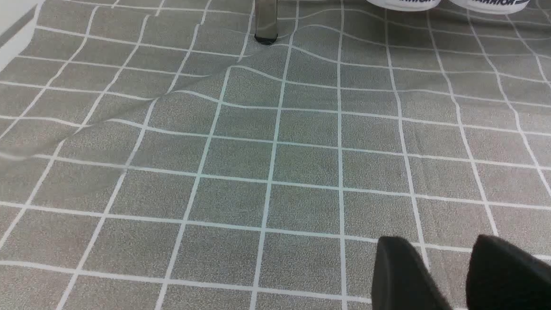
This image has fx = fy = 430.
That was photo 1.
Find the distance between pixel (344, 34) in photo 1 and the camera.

Approx. 17 inches.

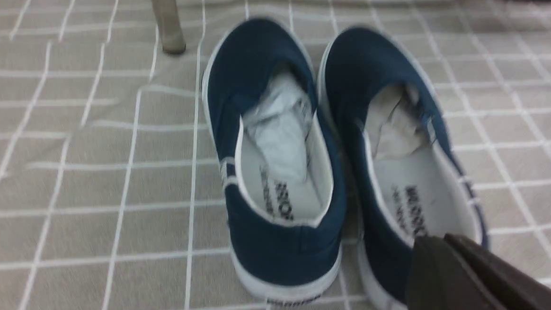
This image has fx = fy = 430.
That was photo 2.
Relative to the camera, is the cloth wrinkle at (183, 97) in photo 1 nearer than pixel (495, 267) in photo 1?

No.

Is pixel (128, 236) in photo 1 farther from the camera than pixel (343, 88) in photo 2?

No.

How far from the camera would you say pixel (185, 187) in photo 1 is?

Approx. 11 inches.

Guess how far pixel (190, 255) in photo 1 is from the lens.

Approx. 10 inches.

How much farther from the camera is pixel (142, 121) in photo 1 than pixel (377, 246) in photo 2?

3 inches.

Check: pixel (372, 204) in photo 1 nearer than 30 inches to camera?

Yes.

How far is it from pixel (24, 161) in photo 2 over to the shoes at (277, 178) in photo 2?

Approx. 8 inches.

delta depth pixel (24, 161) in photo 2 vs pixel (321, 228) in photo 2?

Approx. 5 inches.

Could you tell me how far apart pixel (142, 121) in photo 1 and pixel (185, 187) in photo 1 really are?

Approx. 3 inches.

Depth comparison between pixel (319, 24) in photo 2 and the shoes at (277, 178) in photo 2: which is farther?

Pixel (319, 24) in photo 2.

